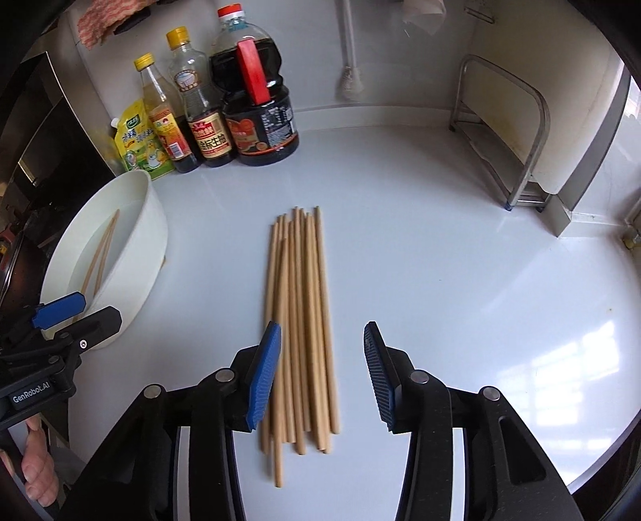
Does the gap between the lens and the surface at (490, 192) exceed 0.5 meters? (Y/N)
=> N
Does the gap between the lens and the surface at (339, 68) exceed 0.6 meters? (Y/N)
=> N
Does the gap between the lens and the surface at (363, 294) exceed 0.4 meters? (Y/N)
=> N
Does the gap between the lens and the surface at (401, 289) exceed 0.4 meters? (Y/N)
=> N
